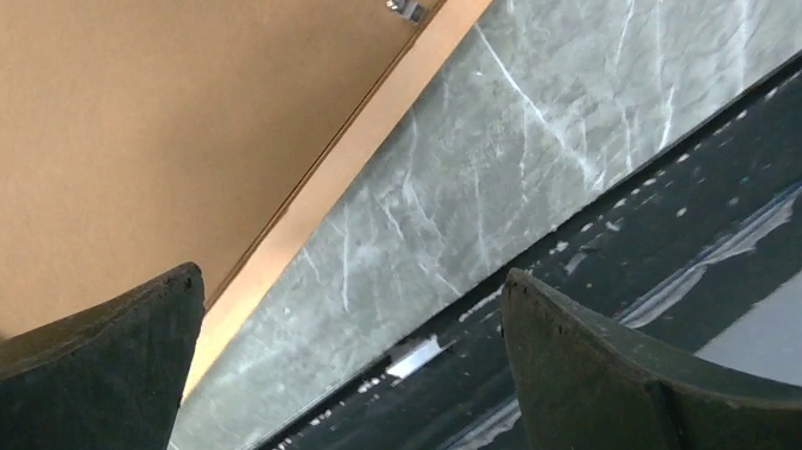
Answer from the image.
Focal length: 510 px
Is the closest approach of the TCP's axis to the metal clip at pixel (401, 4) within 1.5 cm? no
